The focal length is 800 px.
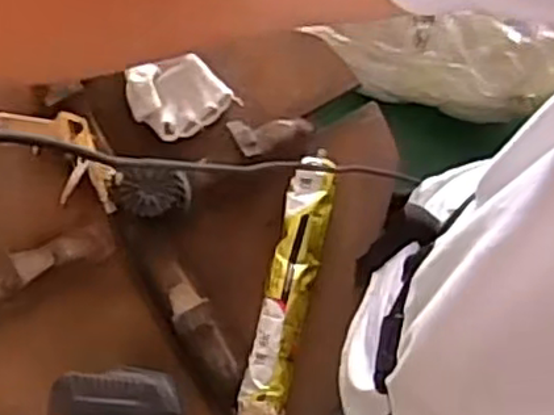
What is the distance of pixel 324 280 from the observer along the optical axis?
90.5 centimetres

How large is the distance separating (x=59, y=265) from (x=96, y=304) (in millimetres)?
58

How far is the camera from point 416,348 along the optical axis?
47.6 cm

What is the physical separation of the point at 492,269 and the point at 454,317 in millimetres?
52

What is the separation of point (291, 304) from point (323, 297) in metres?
0.05

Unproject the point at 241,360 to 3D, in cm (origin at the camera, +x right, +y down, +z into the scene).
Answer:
(-4.0, 17.3, 88.2)

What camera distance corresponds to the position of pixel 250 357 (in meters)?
0.85

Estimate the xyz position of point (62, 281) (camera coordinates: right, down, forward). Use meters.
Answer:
(-0.236, 0.083, 0.872)

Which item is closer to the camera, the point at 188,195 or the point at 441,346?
the point at 441,346

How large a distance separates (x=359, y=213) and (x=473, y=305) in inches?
20.28

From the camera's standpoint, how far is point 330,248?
0.91 meters

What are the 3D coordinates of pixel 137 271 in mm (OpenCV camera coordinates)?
(-158, 74, 897)

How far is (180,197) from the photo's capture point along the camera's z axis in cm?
89.7

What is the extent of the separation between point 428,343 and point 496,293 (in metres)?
0.09

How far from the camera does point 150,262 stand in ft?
2.97

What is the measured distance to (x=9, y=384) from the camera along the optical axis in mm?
851

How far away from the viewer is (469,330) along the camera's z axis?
414mm

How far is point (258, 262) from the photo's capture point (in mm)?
936

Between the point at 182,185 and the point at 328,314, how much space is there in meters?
0.22
